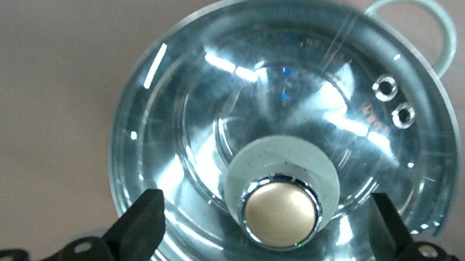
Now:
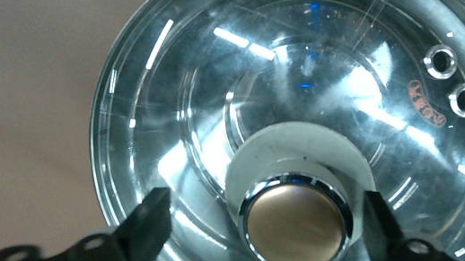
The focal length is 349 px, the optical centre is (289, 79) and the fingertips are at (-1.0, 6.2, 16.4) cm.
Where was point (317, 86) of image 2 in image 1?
[293, 102]
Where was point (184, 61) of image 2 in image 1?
[183, 84]
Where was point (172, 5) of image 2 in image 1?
[175, 41]
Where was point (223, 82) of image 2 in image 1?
[213, 101]
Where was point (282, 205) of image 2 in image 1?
[271, 198]
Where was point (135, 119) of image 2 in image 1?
[143, 134]
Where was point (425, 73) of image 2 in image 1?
[373, 97]
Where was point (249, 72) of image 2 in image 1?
[234, 91]
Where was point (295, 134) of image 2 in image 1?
[279, 145]
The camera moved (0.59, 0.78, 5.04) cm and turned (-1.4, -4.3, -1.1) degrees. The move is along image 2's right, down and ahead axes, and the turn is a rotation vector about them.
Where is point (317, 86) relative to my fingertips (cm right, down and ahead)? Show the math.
In image 1: (293, 102)
Lens distortion: small
Without the rotation = (293, 102) rotated by (1.4, 4.3, 1.1) degrees = (319, 94)
Disparity in y = 94 - 86 = 8 px, too small to triangulate
Estimated depth ~ 21.7 cm
Right of the camera = (x - centre x) * depth / focal length = (317 - 289) * 21.7 / 349 = 1.7 cm
Down from the camera = (y - centre y) * depth / focal length = (86 - 79) * 21.7 / 349 = 0.4 cm
From the fingertips = (right, down, depth) - fingertips = (1.7, 0.4, 21.7) - (-1.0, 6.2, 16.4) = (2.7, -5.8, 5.3) cm
Between the fingers? no
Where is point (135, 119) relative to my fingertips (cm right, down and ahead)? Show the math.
In image 1: (143, 134)
Lens distortion: small
Without the rotation = (143, 134) rotated by (1.4, 4.3, 1.1) degrees = (172, 121)
Disparity in x = 172 - 135 = 37 px
Pixels from centre = 172 - 289 = -117 px
Depth = (focal length * move right - pixels from centre * move ahead) / disparity = (349 * 0.59 - (-117) * 5.04) / 37 = (205.91 - (-589.68)) / 37 = 795.59 / 37 = 21.5 cm
Right of the camera = (x - centre x) * depth / focal length = (135 - 289) * 21.5 / 349 = -9.5 cm
Down from the camera = (y - centre y) * depth / focal length = (119 - 79) * 21.5 / 349 = 2.5 cm
From the fingertips = (right, down, depth) - fingertips = (-9.5, 2.5, 21.5) - (-1.0, 6.2, 16.4) = (-8.5, -3.7, 5.1) cm
Between the fingers? no
